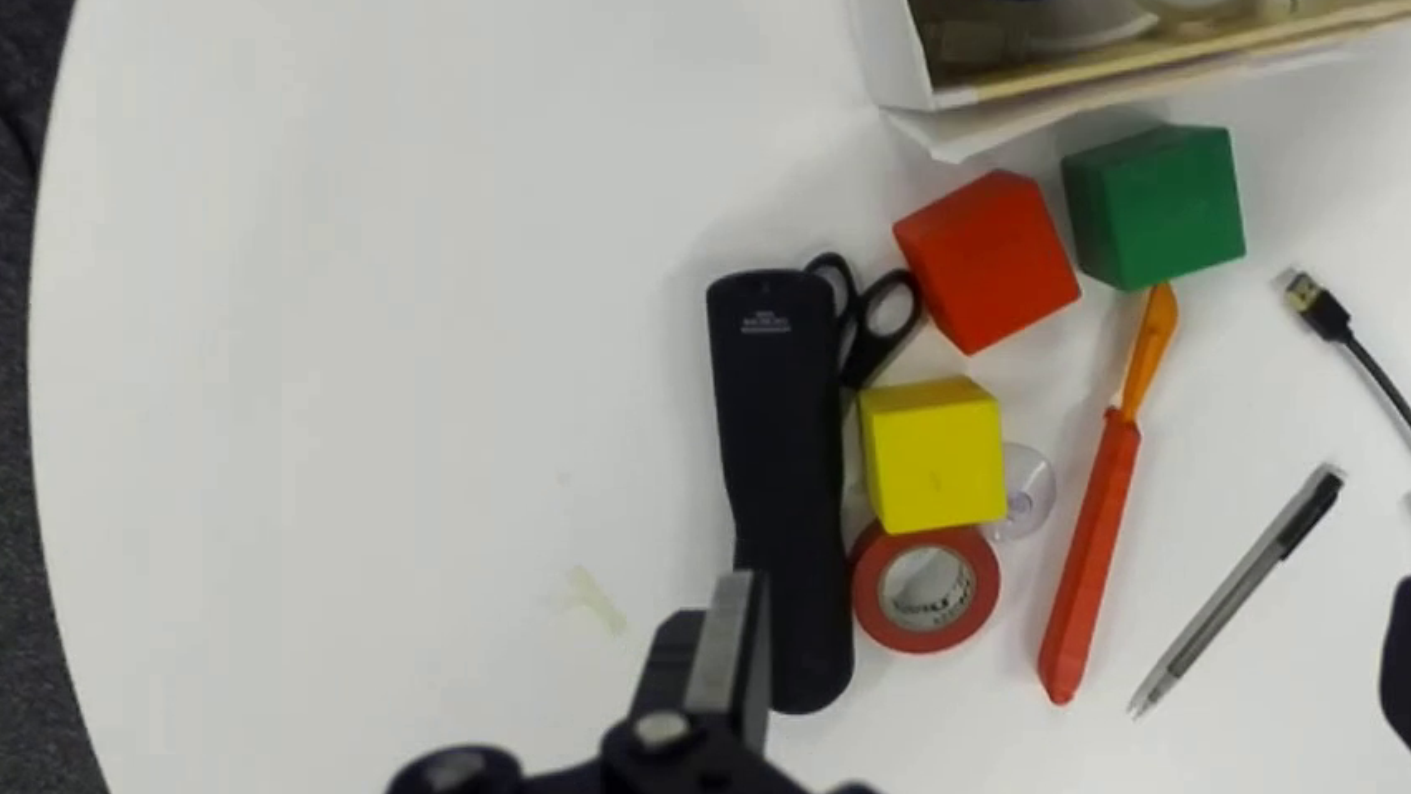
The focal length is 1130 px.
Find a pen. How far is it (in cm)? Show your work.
Location: (1234, 597)
Edges: (1133, 715), (1338, 470)
Apparent size = √((1338 - 1133)² + (715 - 470)²) = 319 px
Physical size ≈ 14.9 cm
Distance = focal length · physical size / apparent size = 1130 · 14.9 / 319 = 52.8 cm
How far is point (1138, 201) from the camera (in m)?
0.416
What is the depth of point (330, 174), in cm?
42.1
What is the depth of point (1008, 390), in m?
0.485
